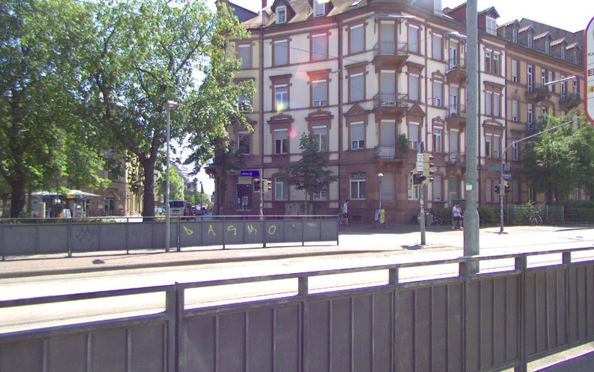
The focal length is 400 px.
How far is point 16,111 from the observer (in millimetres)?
17119

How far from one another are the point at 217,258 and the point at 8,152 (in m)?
14.5

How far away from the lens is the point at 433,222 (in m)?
29.7

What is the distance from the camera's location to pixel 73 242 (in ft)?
32.8

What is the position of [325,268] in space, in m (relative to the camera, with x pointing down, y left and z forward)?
(1.78, -0.64, 9.03)

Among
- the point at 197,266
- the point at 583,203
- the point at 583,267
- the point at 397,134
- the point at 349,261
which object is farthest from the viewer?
the point at 583,203

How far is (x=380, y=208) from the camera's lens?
1066 inches

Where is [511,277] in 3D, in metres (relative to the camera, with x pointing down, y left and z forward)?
(1.77, -4.29, 8.32)

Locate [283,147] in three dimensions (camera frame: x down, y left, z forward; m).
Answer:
(-3.59, 1.31, 38.99)

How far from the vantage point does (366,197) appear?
30.8 metres

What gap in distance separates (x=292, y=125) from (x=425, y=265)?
25.0 metres

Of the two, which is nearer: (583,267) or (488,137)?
(583,267)

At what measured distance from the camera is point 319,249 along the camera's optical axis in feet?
39.0

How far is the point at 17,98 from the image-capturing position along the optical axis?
1687 centimetres

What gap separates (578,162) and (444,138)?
11715 millimetres

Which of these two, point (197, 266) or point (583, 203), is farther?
point (583, 203)

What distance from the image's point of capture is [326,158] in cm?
3255

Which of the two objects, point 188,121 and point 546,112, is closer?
point 188,121

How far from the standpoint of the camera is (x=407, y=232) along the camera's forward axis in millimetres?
20828

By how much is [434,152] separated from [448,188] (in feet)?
11.2

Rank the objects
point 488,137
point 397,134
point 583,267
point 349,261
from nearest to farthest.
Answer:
point 583,267 < point 349,261 < point 397,134 < point 488,137

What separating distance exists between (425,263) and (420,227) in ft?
18.3

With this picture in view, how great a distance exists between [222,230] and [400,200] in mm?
21101
